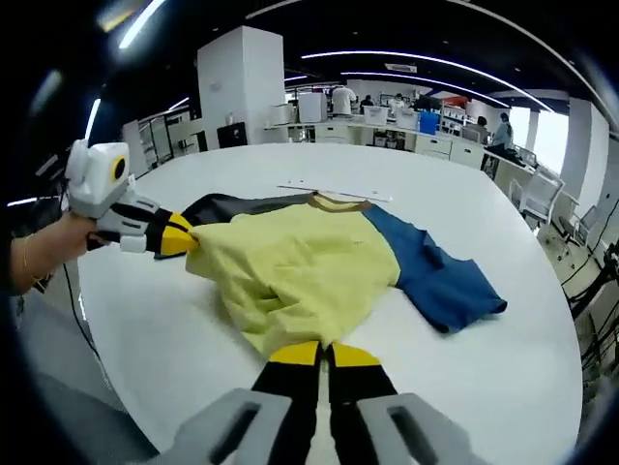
which is nearer, the spot at pixel (x=377, y=284) or the spot at pixel (x=188, y=216)
the spot at pixel (x=377, y=284)
At what distance from the camera does the spot at pixel (x=168, y=280) appear in meters?
approx. 0.266 m
From where this photo was taken, how far away is the spot at pixel (x=311, y=354) in meters?
approx. 0.090 m
Please tell me whether the spot at pixel (x=187, y=123) or the spot at pixel (x=366, y=108) is farther from the camera.
the spot at pixel (x=187, y=123)
